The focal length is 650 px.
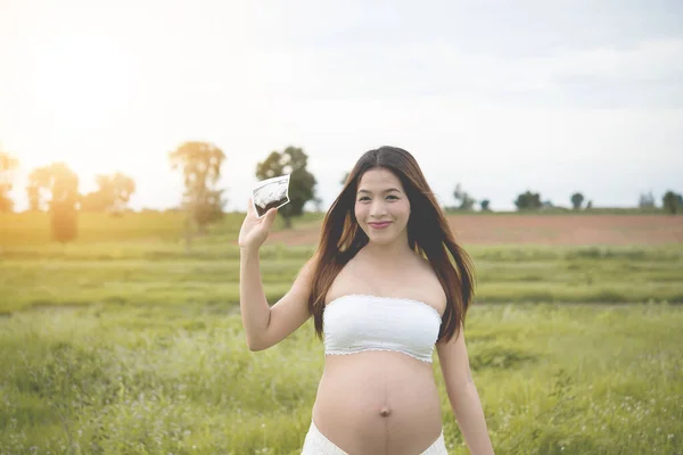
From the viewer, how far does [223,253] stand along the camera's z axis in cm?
3238

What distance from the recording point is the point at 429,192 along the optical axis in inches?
117

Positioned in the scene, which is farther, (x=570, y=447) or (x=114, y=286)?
(x=114, y=286)

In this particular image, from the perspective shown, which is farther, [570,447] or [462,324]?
[570,447]

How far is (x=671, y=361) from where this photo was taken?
8.23 m

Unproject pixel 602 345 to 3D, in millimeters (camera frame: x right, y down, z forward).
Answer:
(4206, 1897, 10398)

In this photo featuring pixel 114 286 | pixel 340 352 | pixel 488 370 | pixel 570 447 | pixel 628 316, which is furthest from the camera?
pixel 114 286

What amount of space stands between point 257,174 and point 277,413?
31345 mm

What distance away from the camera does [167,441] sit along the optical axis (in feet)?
17.9

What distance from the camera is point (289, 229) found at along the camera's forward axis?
3247 centimetres

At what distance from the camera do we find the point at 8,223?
29.8 m

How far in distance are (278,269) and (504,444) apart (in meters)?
21.2

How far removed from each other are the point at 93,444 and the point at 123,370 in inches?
94.6

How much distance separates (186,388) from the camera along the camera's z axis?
718 cm

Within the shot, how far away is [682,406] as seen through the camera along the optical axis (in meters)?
6.15

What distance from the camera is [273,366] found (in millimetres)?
7699

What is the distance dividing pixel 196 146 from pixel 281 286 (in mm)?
16652

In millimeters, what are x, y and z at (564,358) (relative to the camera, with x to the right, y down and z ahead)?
(3174, 1875, 9211)

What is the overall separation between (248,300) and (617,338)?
9635 mm

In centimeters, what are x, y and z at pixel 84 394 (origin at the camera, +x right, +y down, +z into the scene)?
(-279, 182, 703)

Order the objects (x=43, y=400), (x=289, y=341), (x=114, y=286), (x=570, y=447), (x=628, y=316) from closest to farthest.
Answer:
1. (x=570, y=447)
2. (x=43, y=400)
3. (x=289, y=341)
4. (x=628, y=316)
5. (x=114, y=286)

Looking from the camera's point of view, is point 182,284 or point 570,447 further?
point 182,284

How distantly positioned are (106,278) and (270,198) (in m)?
22.5
